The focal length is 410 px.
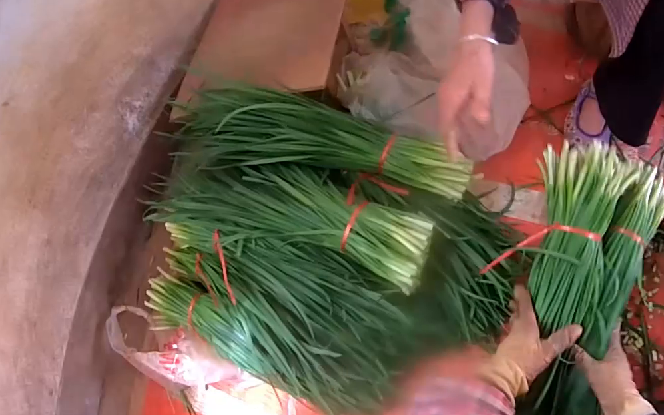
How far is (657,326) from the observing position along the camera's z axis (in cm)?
53.1

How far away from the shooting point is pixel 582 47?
0.81 meters

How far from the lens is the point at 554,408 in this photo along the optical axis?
0.44 m

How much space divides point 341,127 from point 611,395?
554 mm

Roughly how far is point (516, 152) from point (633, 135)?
246 millimetres

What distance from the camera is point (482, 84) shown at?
17.34 inches

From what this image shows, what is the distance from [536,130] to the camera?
2.462 ft

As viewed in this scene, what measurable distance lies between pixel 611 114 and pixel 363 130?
431mm

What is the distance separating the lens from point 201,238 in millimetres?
706

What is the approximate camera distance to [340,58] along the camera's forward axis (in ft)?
2.89

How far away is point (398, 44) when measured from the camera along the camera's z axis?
879mm

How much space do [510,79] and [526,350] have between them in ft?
1.61

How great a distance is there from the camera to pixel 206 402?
730 mm

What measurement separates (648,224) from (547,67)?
0.48 metres

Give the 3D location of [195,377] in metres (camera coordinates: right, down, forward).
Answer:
(-0.262, 0.289, 0.667)

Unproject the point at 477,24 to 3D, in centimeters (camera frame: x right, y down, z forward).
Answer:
(16.8, -23.9, 46.2)

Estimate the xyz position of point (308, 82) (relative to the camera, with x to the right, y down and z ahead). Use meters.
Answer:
(-0.047, -0.205, 0.655)

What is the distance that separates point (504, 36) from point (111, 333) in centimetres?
90.7
